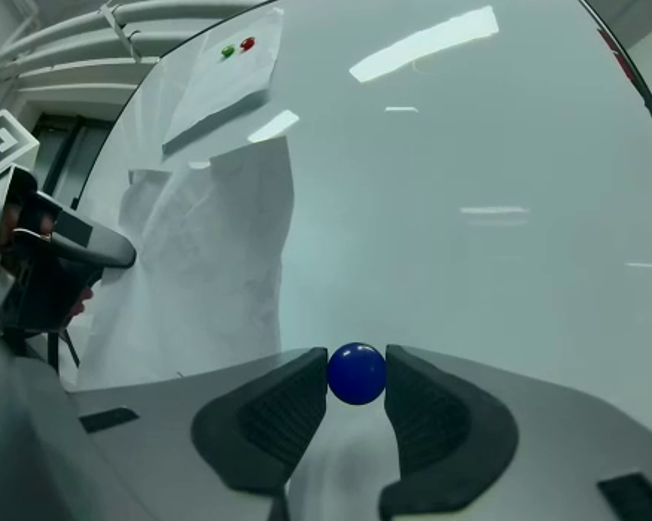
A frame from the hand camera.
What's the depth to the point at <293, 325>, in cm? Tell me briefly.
The point at <293, 325> is at a depth of 16 centimeters.

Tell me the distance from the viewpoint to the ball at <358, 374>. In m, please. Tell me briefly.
From where the picture was taken, the ball at <358, 374> is about 0.10 meters away.

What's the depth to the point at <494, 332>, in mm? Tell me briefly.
Along the camera's viewing axis, the point at <494, 332> is 109 millimeters out.

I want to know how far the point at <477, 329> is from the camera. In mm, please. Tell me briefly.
Along the camera's viewing axis, the point at <477, 329> is 114 millimeters out.

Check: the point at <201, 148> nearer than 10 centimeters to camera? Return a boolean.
false

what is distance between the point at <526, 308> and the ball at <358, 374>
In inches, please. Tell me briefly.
The distance separating the point at <526, 308> and the ball at <358, 374> is roughly 4 inches.

